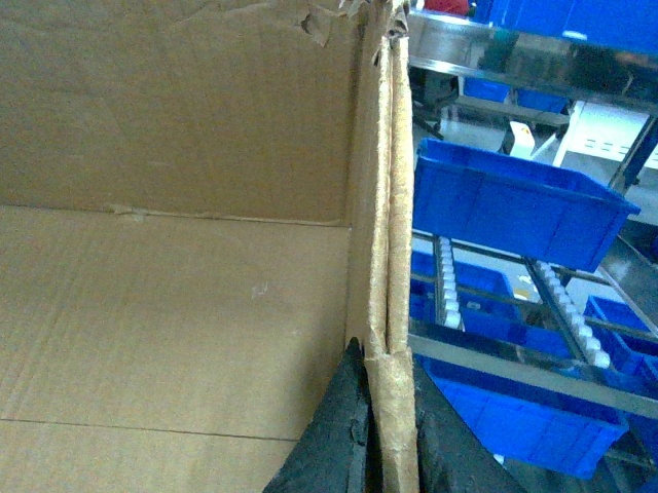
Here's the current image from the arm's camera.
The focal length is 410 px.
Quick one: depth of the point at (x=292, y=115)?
It's roughly 20.9 cm from the lens.
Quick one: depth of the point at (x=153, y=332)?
It's roughly 26.5 cm from the lens.
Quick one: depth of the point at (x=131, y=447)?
It's roughly 23.0 cm from the lens.
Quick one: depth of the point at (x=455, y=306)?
It's roughly 76.5 cm from the lens.
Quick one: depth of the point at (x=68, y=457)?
It's roughly 22.8 cm from the lens.
